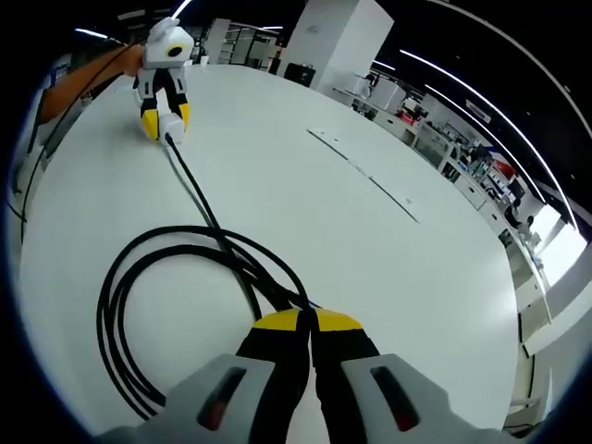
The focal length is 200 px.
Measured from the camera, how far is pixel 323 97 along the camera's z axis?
90.2 cm

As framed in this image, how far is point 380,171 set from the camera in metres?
0.38

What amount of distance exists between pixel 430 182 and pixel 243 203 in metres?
0.56

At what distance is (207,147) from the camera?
24.1 centimetres

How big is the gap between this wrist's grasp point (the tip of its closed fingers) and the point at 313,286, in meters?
0.03

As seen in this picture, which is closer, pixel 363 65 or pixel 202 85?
pixel 202 85

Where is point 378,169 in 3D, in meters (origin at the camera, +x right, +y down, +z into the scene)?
(0.156, -0.119, 0.387)

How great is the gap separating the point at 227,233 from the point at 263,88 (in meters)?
0.78

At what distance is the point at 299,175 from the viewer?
26.3cm

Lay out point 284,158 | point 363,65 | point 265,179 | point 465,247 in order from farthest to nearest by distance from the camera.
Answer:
point 363,65, point 465,247, point 284,158, point 265,179

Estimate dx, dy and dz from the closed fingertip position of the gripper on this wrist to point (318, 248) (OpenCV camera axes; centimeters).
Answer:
(0.1, -3.3, 6.0)

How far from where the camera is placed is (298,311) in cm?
10.5

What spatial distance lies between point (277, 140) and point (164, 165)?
199mm

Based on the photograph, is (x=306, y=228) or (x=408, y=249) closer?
(x=306, y=228)

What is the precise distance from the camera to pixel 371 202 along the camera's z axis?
11.06 inches

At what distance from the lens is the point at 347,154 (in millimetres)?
374

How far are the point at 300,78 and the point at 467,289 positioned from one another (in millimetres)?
2992

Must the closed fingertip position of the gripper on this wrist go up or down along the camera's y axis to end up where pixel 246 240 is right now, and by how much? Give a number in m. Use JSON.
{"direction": "up", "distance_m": 0.043}

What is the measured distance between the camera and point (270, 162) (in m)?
0.26

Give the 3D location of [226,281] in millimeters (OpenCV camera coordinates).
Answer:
(-61, 43, 135)

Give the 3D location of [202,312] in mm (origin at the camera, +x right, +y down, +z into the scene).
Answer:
(-72, 61, 112)

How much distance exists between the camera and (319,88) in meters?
2.39

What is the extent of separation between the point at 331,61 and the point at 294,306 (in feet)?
10.32

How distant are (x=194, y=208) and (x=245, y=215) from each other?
5.2 centimetres

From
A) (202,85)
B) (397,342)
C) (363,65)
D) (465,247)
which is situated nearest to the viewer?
(397,342)

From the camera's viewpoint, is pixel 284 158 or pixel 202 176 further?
pixel 284 158

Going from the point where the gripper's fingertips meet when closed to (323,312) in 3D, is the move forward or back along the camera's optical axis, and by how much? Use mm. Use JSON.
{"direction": "back", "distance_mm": 23}
